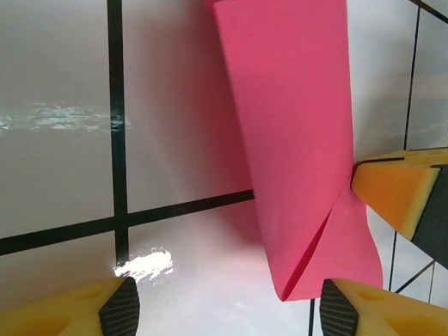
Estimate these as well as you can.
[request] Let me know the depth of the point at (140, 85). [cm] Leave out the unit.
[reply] 9.3
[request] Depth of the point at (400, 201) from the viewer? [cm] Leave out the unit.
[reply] 15.5
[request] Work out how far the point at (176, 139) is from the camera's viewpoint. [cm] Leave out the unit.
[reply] 10.4
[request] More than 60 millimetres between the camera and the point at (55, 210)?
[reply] Yes
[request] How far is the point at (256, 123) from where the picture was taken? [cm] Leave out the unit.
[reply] 10.2
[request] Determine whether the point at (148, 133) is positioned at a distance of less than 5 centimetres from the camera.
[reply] No
